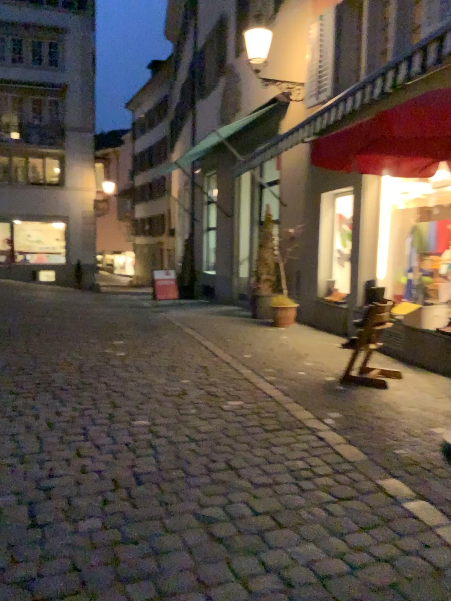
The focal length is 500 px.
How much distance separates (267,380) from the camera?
15.9ft

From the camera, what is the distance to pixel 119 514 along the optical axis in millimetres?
2402

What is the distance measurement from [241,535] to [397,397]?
2.43 meters

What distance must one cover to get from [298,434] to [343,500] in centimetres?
91

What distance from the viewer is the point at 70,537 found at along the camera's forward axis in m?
2.21

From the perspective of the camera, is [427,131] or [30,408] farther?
[30,408]

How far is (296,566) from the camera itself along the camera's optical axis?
206 centimetres

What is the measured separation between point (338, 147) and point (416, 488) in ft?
6.37

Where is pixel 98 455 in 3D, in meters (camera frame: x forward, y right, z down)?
(3.06, -0.77, 0.98)

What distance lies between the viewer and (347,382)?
4668mm

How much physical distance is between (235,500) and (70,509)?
810 mm

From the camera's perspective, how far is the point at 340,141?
2889 millimetres

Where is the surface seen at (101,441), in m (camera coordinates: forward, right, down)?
(3.28, -0.81, 0.96)

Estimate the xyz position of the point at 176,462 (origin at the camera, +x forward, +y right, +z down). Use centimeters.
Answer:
(300, -29, 101)

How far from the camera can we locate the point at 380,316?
15.4ft

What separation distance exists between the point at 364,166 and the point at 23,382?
135 inches

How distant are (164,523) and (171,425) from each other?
4.32ft

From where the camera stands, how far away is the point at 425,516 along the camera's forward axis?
2.44m

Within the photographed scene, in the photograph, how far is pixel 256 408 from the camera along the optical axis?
4055mm
